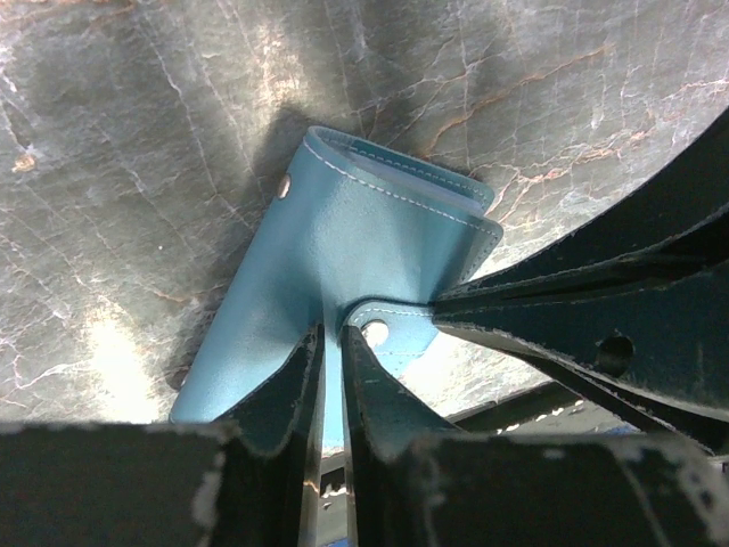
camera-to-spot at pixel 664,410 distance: 11.6 centimetres
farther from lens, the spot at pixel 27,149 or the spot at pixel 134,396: the spot at pixel 134,396
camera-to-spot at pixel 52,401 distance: 14.4 centimetres
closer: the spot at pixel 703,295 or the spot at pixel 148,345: the spot at pixel 703,295
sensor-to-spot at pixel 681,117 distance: 18.6 centimetres
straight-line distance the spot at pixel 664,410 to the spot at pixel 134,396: 15.0 centimetres
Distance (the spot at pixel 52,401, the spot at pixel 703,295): 16.4 centimetres
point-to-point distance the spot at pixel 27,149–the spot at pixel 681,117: 20.8 centimetres
